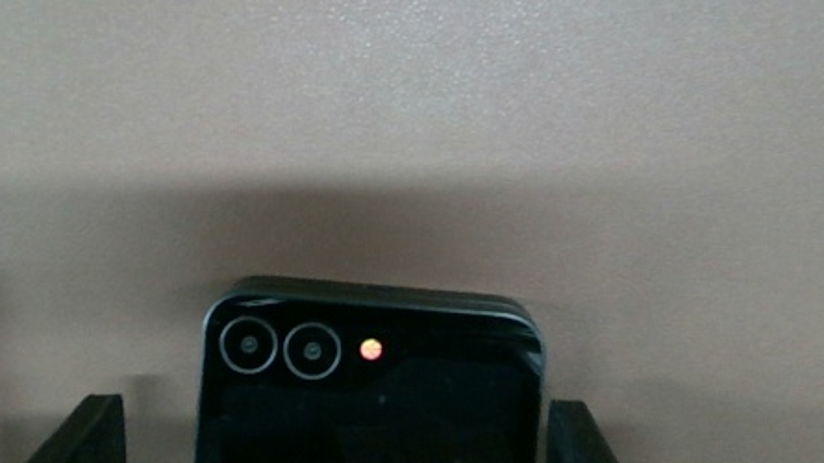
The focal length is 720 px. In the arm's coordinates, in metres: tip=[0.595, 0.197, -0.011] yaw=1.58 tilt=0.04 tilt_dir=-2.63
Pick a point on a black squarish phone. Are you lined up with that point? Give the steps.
Black squarish phone: at (369, 434)
Where the gripper would land: (338, 414)
Offset right in the image ≈ 0.007 m
Offset up in the image ≈ 0.003 m
Image right, in the arm's axes = (cos(yaw), sin(yaw)) = (cos(1.58), sin(1.58)) = (-0.009, 1.000)
Image up, in the arm's axes = (-sin(yaw), cos(yaw)) = (-1.000, -0.009)
Move = offset right × image right + offset up × image up = 0.007 × (-0.009, 1.000) + 0.003 × (-1.000, -0.009) = (-0.003, 0.007) m
Goal = tip + move = (0.595, 0.197) + (-0.003, 0.007) = (0.592, 0.204) m
Length of the move = √((-0.003)² + 0.007²) = 0.008 m
Lined up (within 0.02 m)? 0.008 < 0.02, so yes
